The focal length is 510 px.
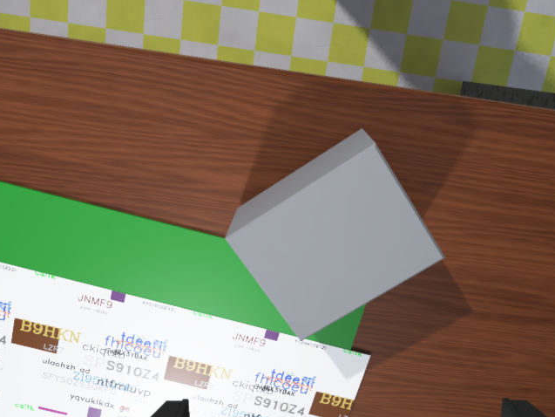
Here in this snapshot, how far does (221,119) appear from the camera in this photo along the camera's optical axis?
0.239 metres

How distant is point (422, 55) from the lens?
79.6 centimetres

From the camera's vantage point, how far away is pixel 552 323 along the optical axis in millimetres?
262

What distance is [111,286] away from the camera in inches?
10.39

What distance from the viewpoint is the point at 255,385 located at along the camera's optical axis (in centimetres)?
27.7

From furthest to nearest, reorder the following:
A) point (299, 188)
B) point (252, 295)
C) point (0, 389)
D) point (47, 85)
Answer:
point (0, 389) > point (252, 295) > point (47, 85) > point (299, 188)

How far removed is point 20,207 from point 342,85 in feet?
0.545

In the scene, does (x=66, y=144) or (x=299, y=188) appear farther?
(x=66, y=144)

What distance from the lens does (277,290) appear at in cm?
21.1

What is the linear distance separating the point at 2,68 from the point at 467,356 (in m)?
0.270

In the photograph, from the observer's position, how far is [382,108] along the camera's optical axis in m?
0.234

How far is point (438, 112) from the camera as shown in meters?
0.234

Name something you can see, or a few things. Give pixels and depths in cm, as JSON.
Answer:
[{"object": "block", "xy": [332, 235], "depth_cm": 20.3}]

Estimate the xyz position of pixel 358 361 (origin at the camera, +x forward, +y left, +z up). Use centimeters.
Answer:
(27.1, -4.4, -8.2)

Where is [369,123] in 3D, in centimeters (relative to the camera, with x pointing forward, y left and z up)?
(23.6, -4.3, 4.0)

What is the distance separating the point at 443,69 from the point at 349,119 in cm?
63.6

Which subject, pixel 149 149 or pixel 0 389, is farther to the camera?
pixel 0 389

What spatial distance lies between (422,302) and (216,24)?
2.147ft
